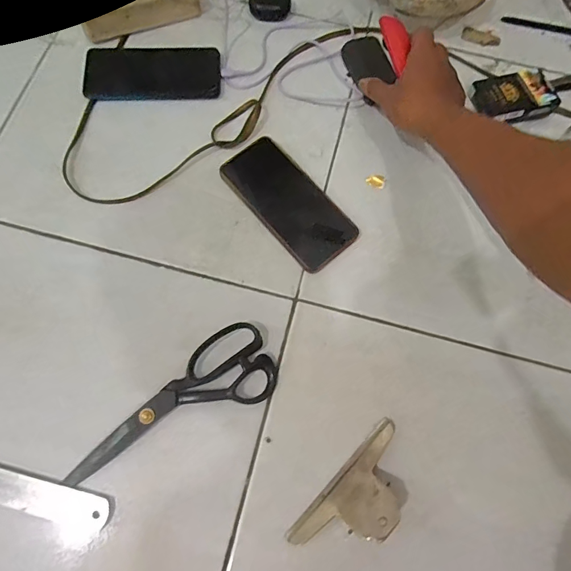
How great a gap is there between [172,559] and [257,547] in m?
0.08

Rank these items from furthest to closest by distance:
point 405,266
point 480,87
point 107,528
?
point 480,87, point 405,266, point 107,528

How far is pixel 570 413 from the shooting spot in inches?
16.78

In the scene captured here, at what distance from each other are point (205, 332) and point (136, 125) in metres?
0.27

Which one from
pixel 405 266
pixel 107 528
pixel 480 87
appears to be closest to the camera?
pixel 107 528

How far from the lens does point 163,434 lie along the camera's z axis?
401 mm

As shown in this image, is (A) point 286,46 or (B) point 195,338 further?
(A) point 286,46

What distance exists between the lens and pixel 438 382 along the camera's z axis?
43.0 cm

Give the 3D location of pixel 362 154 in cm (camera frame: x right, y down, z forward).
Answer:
(9.5, -16.1, 51.2)

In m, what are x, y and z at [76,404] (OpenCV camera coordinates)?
(-0.207, 0.118, 0.413)

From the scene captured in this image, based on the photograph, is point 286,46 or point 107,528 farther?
point 286,46

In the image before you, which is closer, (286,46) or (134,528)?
(134,528)

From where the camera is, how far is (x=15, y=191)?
487 mm

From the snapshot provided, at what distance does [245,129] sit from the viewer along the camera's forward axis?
501 mm

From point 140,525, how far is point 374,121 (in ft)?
1.68

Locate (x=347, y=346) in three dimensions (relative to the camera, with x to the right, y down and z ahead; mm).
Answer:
(65, 65, 441)

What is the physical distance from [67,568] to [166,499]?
0.10m

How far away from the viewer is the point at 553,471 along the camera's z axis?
15.88 inches

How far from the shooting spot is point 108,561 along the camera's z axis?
0.38 meters

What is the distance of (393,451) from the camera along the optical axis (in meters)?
0.41

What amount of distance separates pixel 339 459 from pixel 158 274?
0.27 m

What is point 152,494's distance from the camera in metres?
0.39

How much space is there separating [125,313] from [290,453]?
22.4cm
